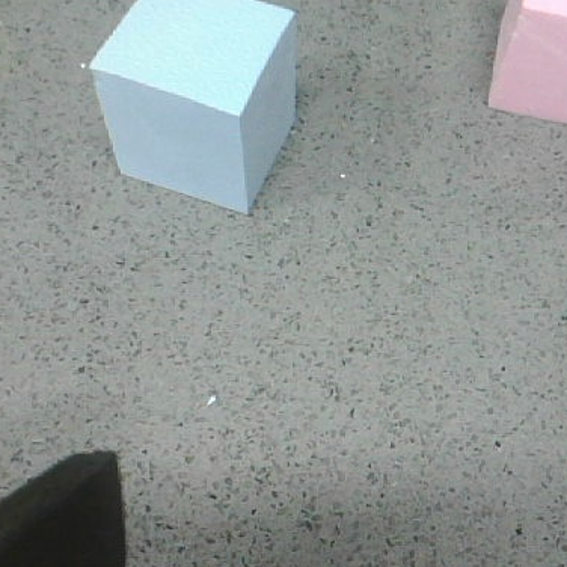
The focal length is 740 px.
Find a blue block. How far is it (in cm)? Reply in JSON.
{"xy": [195, 76], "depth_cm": 27.7}
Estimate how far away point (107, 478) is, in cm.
9.8
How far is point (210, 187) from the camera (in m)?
0.314
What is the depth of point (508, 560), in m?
0.265
